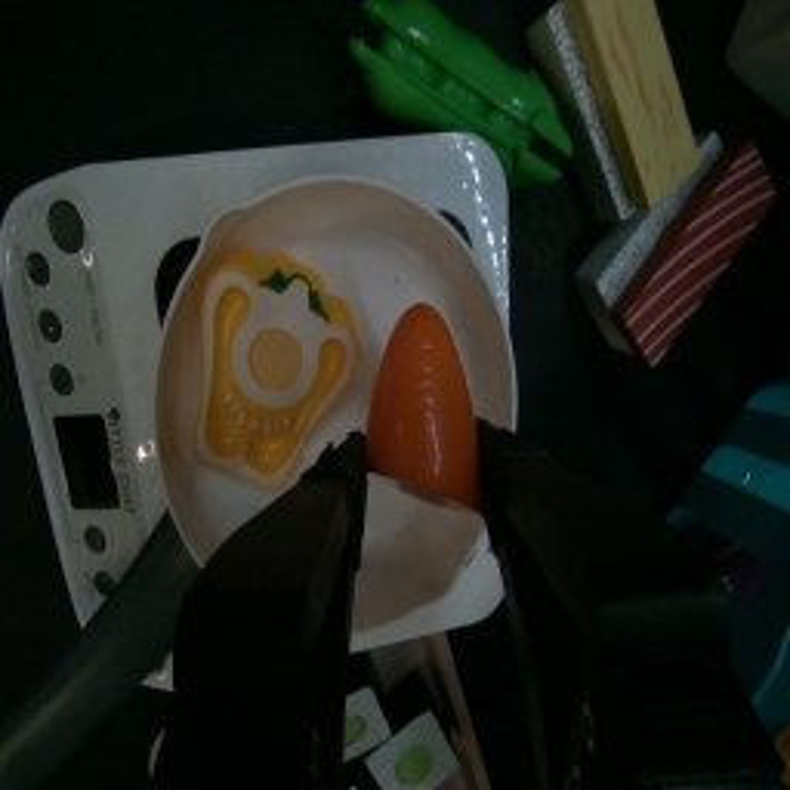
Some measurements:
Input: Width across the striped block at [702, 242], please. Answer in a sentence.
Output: The striped block at [702, 242] is approximately 27 millimeters in width.
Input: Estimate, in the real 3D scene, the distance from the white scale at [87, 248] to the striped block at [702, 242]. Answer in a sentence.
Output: distance from the white scale at [87, 248] to the striped block at [702, 242] is roughly 233 millimeters
